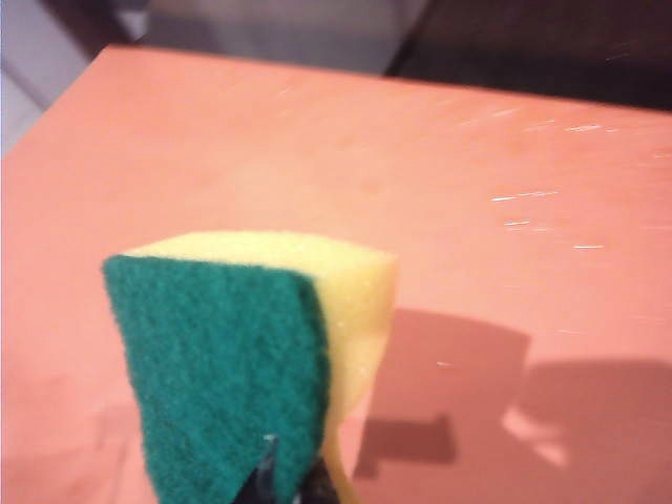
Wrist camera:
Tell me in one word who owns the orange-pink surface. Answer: Unknown
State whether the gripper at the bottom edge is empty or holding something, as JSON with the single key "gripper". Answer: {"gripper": "holding something"}
How far from the camera would you say the sponge at (240,357) is in cm? Roughly is fine. Answer: The scene depth at the sponge at (240,357) is 9 centimeters.
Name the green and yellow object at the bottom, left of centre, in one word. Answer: Sponge
Estimate, in the real 3D scene, the distance from the sponge at (240,357) to the spot at pixel (452,186). Give it in cm. Roughly is fine. Answer: The actual distance between the sponge at (240,357) and the spot at pixel (452,186) is close to 26 centimeters.
